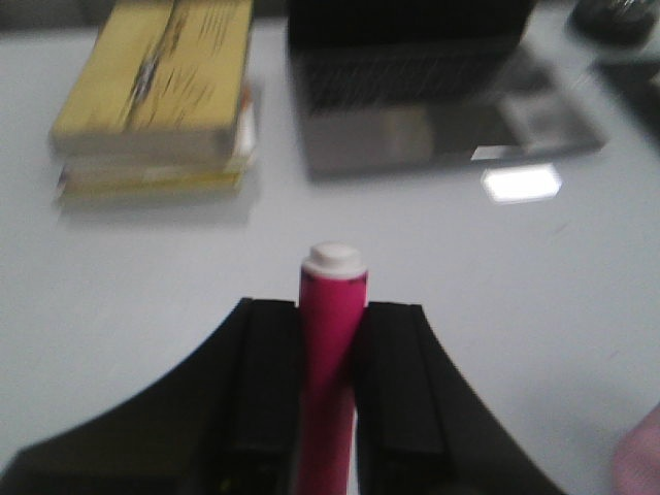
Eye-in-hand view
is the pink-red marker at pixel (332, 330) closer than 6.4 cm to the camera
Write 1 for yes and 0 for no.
0

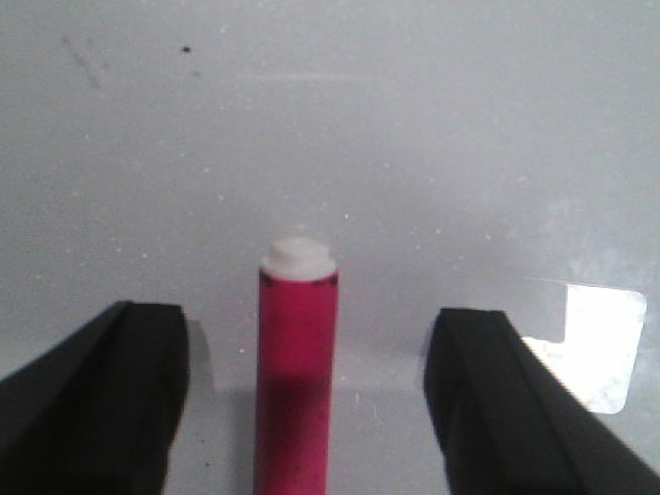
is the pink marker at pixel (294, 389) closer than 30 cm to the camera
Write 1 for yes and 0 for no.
1

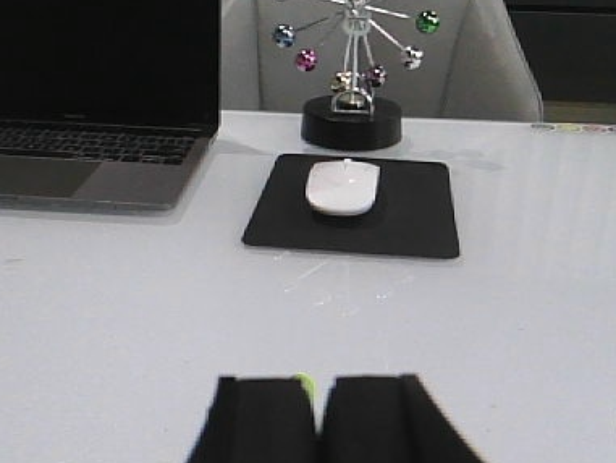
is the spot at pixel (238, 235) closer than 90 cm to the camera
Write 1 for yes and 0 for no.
1

